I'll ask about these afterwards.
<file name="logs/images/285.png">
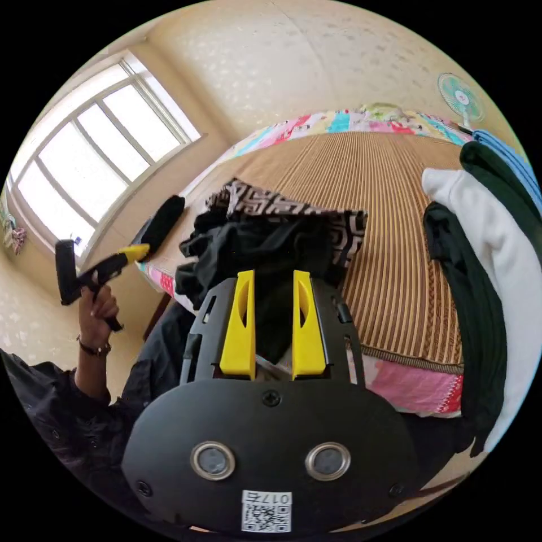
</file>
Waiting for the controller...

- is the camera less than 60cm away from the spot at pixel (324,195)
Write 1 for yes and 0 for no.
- 1
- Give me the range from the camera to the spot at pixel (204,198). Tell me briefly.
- About 65cm from the camera.
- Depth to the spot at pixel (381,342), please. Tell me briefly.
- It's 14cm away.
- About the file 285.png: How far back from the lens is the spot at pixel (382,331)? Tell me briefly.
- That's 15cm.
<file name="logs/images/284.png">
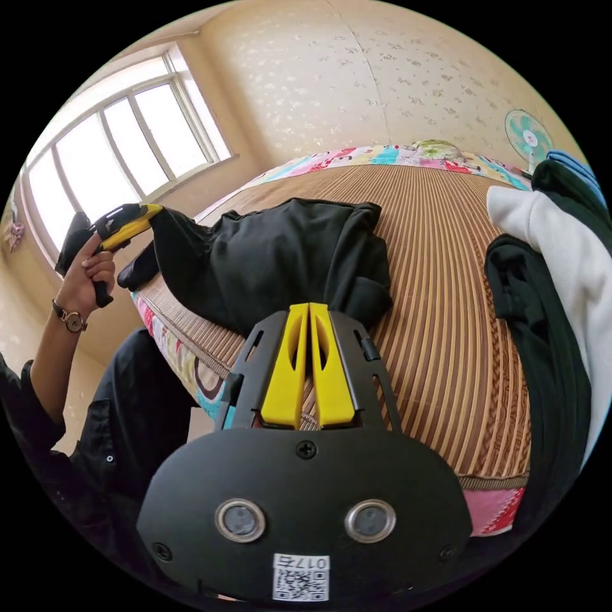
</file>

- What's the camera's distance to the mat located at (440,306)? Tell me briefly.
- It's 14cm away.
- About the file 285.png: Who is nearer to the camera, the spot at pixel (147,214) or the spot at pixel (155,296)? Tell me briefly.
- The spot at pixel (147,214) sits closer.
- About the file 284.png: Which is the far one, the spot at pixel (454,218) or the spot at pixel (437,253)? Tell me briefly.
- The spot at pixel (454,218) is more distant.
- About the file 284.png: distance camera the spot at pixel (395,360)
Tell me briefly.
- The spot at pixel (395,360) sits about 13cm away.
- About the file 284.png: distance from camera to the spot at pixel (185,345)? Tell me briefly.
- It's 21cm away.
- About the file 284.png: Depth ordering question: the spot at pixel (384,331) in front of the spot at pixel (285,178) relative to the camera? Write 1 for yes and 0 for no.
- 1
